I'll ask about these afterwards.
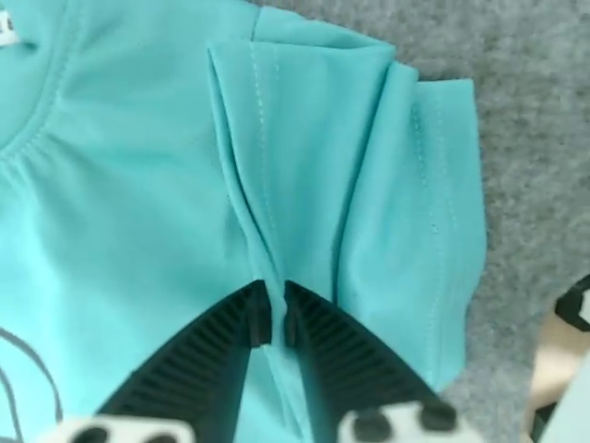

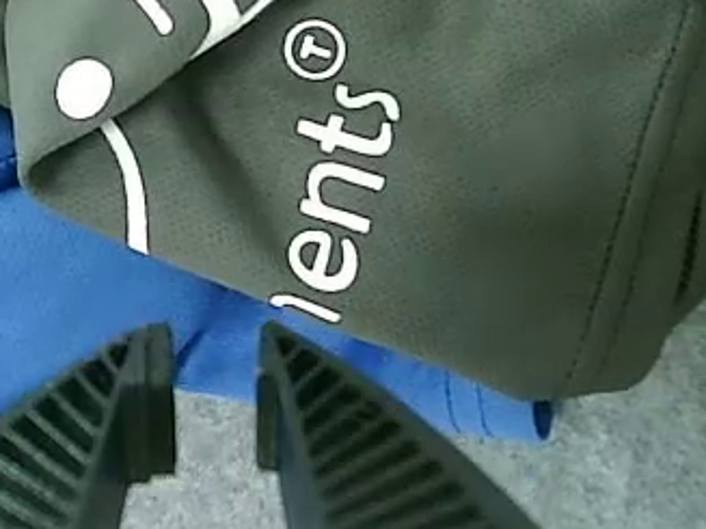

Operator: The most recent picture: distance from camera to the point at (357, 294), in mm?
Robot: ~186 mm
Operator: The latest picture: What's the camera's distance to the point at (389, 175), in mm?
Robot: ~188 mm
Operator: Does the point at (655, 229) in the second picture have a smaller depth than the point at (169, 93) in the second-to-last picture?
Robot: No
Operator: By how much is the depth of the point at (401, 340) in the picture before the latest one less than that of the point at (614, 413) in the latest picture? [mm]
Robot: 96 mm
